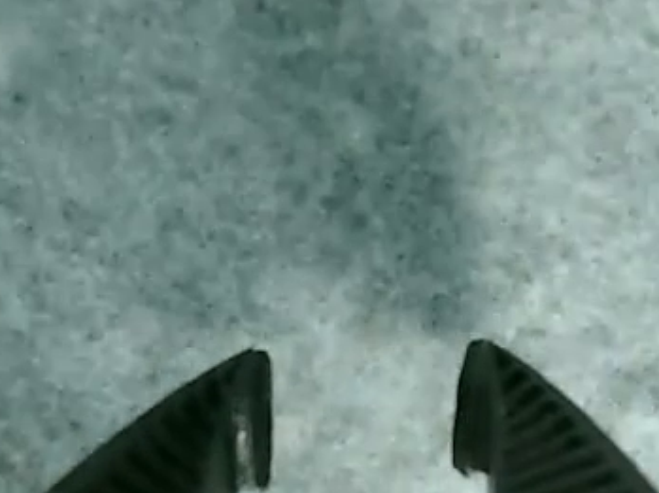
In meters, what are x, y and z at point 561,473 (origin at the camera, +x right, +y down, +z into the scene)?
(0.026, 0.025, 0.095)

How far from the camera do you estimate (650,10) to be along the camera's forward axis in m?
0.123

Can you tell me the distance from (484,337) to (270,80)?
2.01 inches

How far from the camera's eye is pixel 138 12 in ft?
0.395

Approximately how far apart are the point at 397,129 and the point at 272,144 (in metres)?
0.019

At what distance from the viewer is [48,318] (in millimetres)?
128

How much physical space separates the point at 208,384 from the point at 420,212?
0.040 meters

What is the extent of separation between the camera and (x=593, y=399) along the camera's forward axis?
13.5cm

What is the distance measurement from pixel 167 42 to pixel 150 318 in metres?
0.041

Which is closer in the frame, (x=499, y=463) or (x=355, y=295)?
(x=499, y=463)

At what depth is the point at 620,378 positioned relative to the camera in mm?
135

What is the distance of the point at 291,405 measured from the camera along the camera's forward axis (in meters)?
0.133

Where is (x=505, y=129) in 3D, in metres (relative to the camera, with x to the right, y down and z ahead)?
(0.026, -0.018, 0.126)

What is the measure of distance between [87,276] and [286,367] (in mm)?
33

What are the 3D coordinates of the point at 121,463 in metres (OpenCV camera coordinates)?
(-0.024, 0.025, 0.100)

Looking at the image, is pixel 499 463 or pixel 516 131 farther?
pixel 516 131

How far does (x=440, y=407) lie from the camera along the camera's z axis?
0.441 feet

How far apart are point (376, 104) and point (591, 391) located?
5.7 centimetres

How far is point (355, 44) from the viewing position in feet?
0.403

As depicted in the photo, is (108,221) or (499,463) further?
(108,221)

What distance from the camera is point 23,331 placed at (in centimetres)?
12.8
